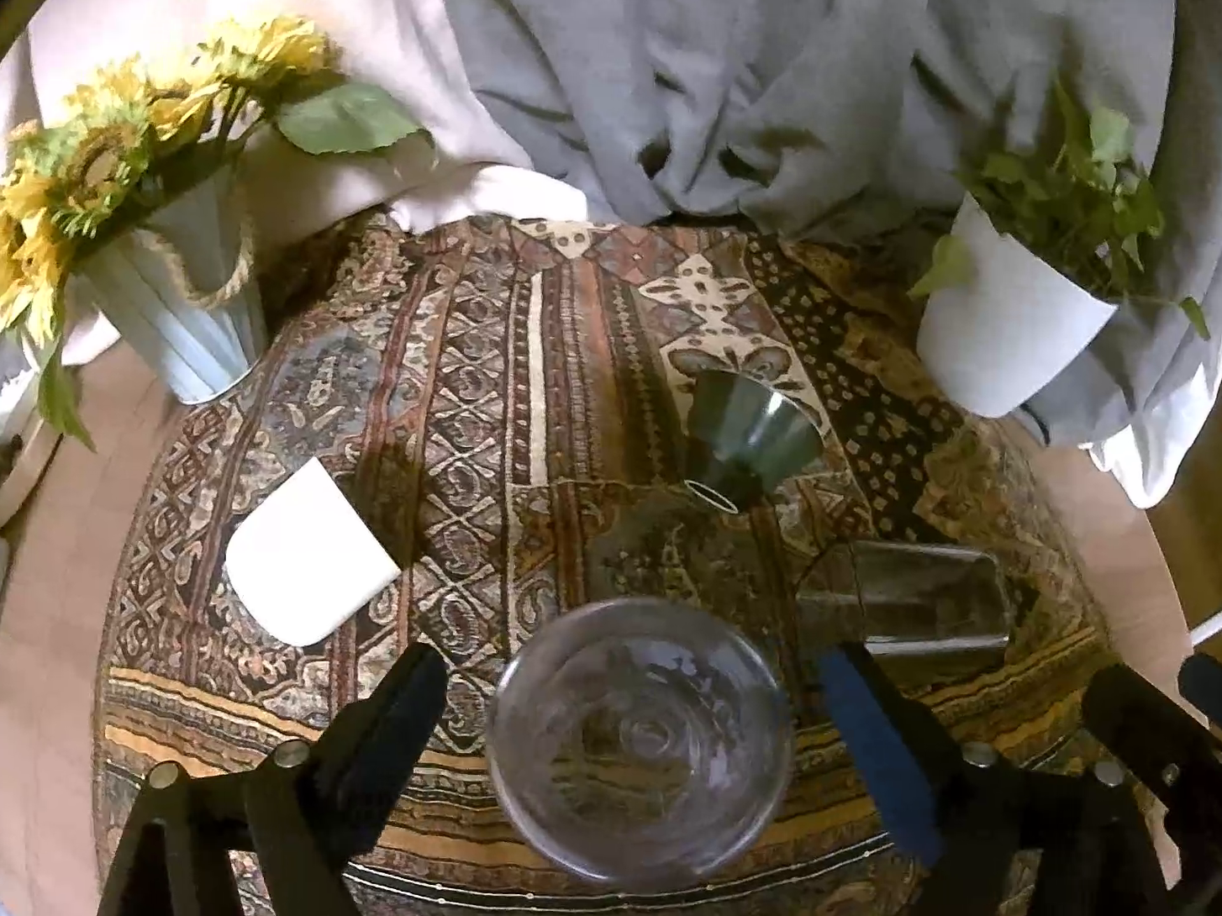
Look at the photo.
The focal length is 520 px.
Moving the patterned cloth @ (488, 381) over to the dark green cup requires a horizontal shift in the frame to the right.
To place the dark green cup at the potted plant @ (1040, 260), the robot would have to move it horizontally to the right in the image.
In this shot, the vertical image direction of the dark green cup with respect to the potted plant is down.
